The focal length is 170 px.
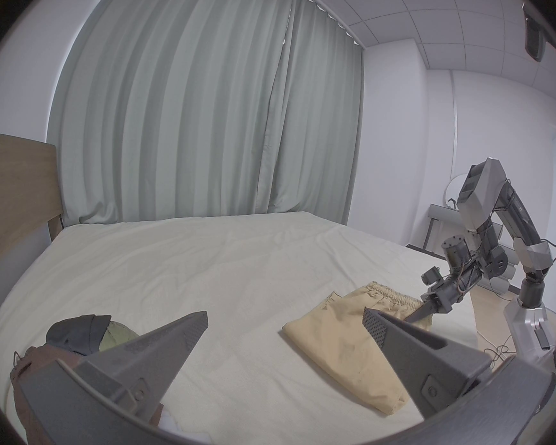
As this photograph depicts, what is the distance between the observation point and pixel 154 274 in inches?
16.29

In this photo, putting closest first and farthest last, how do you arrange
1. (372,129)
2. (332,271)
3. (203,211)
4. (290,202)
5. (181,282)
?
(181,282), (332,271), (203,211), (290,202), (372,129)

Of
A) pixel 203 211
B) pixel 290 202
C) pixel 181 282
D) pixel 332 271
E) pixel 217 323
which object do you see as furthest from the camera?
pixel 290 202

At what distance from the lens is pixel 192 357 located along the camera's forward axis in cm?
21.8

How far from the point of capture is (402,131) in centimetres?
161.2

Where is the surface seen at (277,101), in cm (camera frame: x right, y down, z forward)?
(-0.9, -95.9, 115.6)

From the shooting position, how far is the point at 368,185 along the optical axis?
1.996 meters

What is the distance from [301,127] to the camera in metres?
1.392

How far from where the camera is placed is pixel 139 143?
0.763 meters

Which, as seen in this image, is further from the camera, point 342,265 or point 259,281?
point 342,265

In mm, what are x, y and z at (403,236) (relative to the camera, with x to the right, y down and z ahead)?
(1647, 167, 1853)

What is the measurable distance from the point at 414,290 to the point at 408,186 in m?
1.809

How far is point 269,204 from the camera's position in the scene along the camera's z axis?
1492 millimetres

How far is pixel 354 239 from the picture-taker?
0.981m

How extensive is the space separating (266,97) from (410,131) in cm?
176.8

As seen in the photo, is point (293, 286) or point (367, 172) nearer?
point (293, 286)

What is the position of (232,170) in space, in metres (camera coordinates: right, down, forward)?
(-0.339, -0.388, 1.200)

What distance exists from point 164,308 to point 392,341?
42.0 centimetres

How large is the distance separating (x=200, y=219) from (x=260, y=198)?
53.1 cm

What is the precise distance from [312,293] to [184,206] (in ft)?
3.286

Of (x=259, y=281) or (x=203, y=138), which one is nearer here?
(x=259, y=281)

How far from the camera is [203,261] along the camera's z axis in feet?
1.762

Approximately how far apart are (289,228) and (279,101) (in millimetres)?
1007
